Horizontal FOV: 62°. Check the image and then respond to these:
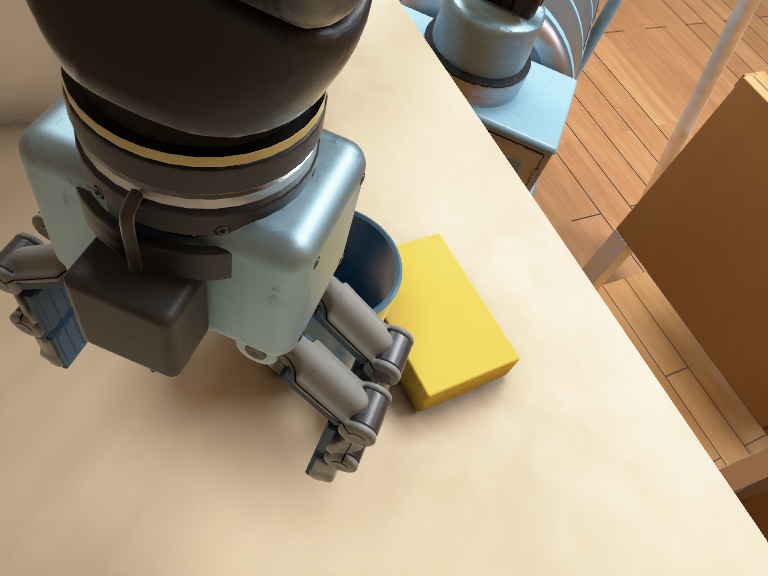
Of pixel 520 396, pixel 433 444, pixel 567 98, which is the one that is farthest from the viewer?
pixel 567 98

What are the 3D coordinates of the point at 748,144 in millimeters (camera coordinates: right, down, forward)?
(526, -207, 914)

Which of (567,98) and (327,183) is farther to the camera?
(567,98)

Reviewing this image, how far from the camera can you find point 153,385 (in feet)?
1.354

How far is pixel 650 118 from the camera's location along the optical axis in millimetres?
2276

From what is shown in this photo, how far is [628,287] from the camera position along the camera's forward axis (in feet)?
4.765

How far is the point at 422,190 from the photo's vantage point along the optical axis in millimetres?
563

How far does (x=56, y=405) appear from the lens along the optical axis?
1.286ft

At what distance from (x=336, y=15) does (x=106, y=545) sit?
13.57 inches

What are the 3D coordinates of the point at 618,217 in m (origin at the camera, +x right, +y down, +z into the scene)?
(0.722, -0.217, 1.949)

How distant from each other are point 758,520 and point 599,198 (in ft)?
3.394

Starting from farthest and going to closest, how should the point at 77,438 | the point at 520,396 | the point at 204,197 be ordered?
1. the point at 520,396
2. the point at 77,438
3. the point at 204,197

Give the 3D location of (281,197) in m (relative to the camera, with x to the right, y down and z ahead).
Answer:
(-0.026, -0.023, 0.163)

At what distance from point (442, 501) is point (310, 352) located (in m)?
0.236

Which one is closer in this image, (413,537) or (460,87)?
(413,537)

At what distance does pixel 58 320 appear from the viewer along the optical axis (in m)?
0.268

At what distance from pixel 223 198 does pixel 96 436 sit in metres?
0.294

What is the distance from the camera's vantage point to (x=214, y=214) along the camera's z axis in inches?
6.13

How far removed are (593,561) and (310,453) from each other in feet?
0.650

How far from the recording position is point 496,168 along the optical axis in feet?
1.972

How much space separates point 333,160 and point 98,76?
0.068 metres

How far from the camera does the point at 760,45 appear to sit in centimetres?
276.4
